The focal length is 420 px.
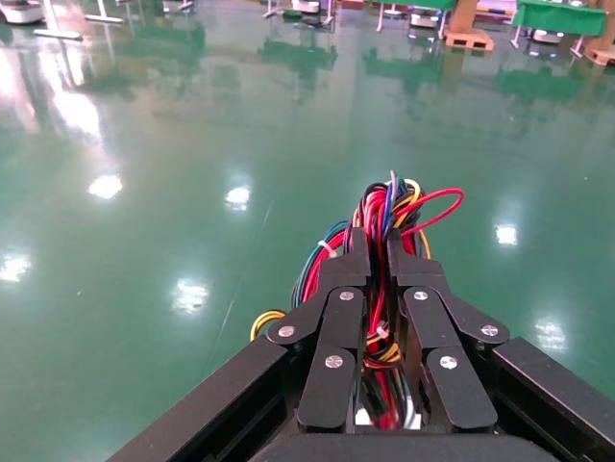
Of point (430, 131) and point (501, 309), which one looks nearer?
point (501, 309)

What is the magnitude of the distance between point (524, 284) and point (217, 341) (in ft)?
4.03

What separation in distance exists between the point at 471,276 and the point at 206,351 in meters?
1.07

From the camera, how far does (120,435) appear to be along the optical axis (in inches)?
45.90

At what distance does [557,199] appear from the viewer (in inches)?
86.28

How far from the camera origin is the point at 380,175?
2.30 metres

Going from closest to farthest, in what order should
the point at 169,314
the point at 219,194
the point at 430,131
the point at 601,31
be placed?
the point at 169,314, the point at 219,194, the point at 430,131, the point at 601,31

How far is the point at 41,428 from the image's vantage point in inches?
46.64

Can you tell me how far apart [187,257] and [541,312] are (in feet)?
4.63

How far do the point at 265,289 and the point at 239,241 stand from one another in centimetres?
30.7

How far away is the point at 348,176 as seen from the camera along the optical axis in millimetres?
2281

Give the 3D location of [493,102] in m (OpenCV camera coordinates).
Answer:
(1.558, -1.077, 3.380)

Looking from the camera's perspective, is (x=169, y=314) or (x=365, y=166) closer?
(x=169, y=314)

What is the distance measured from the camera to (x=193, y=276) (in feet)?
5.39

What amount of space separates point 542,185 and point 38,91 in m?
3.32

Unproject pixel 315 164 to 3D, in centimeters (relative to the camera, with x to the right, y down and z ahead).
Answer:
(5.0, -37.5, 236.9)

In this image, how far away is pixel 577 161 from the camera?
2.58 m

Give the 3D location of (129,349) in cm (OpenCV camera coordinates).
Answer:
(-56.2, 37.8, 138.2)

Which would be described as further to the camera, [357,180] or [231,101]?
[231,101]

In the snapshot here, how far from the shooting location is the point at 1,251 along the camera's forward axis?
1.74 m

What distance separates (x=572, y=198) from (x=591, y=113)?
1.67m

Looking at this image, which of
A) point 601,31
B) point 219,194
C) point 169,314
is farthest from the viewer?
point 601,31

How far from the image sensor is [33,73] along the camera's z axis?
10.732 ft
